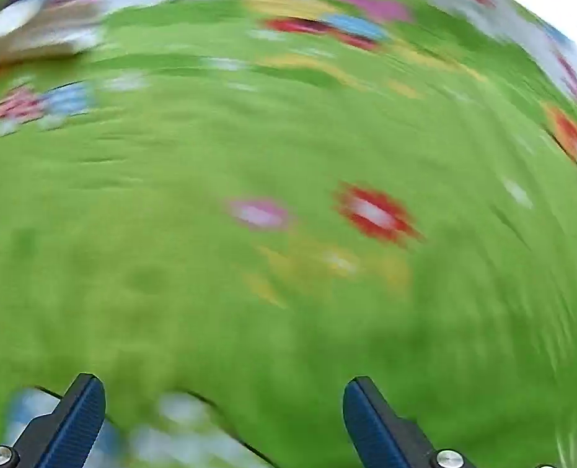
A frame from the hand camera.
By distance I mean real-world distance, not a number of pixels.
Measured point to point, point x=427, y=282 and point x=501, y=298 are 5 cm apart.
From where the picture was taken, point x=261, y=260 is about 15 cm away.
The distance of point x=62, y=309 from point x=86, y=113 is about 10 cm.
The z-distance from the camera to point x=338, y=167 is 19 cm.
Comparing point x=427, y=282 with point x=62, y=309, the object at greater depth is point x=427, y=282.
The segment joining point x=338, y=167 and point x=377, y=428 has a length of 13 cm.
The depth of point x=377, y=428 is 8 cm.
